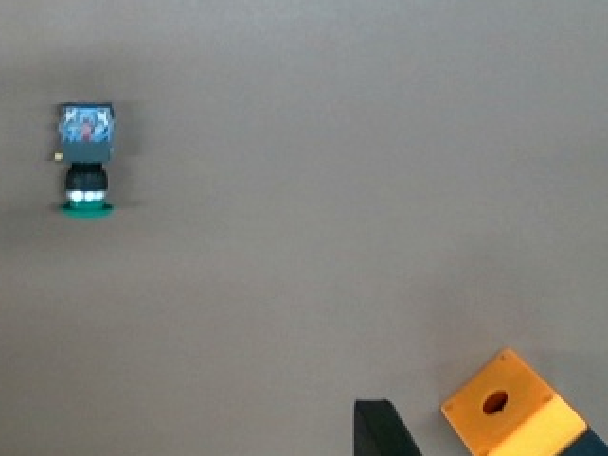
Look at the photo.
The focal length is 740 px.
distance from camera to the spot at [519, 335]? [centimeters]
About 61.1 centimeters from the camera.
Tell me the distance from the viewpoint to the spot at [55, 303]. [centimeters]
The depth is 53.5 centimeters.
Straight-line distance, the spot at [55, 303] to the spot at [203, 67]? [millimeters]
They're about 207 millimeters apart.
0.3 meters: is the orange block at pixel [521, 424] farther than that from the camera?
Yes.
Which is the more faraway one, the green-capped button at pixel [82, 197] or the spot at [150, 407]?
The spot at [150, 407] is deeper.
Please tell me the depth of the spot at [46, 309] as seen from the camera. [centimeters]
I'd estimate 53.5 centimeters.
